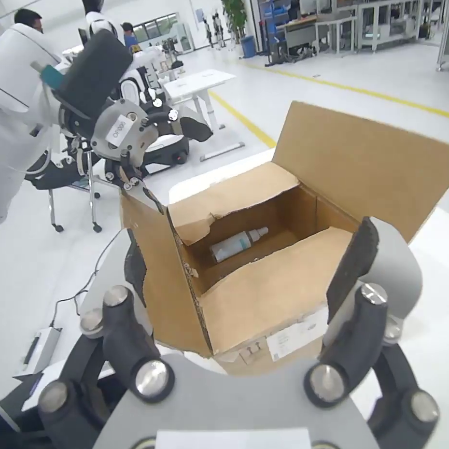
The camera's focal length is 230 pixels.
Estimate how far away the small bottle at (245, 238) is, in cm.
50.6
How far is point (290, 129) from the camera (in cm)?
43.5
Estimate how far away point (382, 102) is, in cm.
232.4
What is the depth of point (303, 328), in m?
0.267
